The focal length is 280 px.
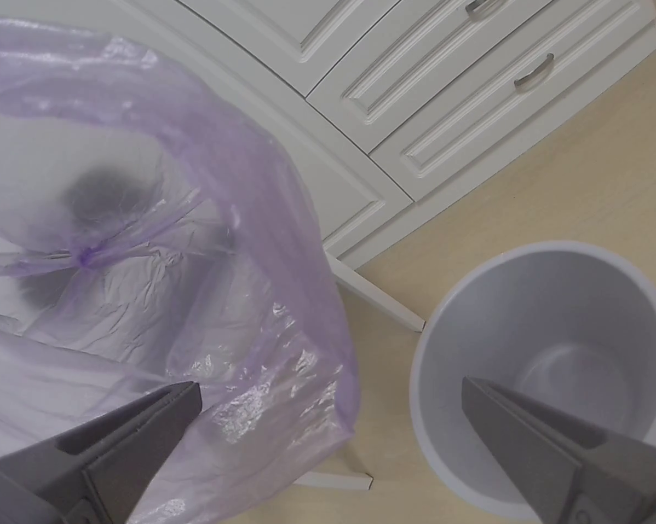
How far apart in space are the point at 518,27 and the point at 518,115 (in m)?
0.19

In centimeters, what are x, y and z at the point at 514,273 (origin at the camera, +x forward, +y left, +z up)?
(26.0, -19.0, -1.3)

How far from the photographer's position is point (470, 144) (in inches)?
22.39

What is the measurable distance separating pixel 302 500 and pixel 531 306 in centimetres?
63.8

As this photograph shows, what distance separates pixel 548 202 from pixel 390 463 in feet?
1.94

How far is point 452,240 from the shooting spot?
0.65m

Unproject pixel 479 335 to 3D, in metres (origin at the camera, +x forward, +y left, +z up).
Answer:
(0.308, -0.179, -0.087)

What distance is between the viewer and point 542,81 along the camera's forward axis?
442 millimetres

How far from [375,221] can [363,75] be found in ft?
1.21

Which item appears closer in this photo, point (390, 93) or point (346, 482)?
point (346, 482)

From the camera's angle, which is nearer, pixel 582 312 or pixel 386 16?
pixel 582 312

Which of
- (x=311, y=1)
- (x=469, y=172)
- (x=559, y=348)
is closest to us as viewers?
(x=559, y=348)

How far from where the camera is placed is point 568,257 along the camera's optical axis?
0.21 m

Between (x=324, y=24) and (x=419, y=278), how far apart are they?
0.58 meters

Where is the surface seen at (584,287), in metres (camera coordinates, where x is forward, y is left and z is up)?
(0.219, -0.249, -0.028)

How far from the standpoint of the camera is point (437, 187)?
2.172 ft

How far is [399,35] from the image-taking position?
1.375 feet

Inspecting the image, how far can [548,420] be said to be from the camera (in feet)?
0.19

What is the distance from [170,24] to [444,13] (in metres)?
0.53

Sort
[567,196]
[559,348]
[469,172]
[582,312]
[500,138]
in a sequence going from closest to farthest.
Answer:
[582,312] < [559,348] < [567,196] < [500,138] < [469,172]

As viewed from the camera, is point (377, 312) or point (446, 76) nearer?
point (446, 76)

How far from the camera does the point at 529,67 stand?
426mm

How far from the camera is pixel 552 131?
523mm
